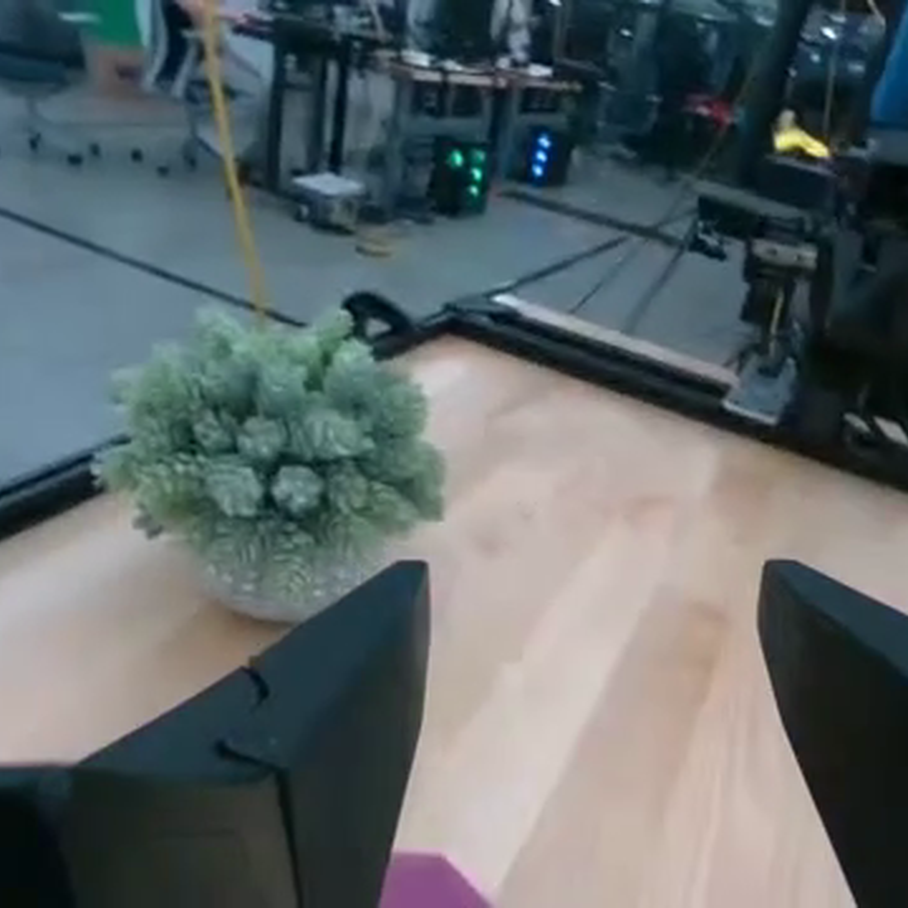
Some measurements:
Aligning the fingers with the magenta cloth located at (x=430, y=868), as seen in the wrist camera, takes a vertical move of 15.3 centimeters down.
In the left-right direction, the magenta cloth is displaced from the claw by 4.2 centimeters left.
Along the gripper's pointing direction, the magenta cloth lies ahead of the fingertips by 10.0 centimeters.
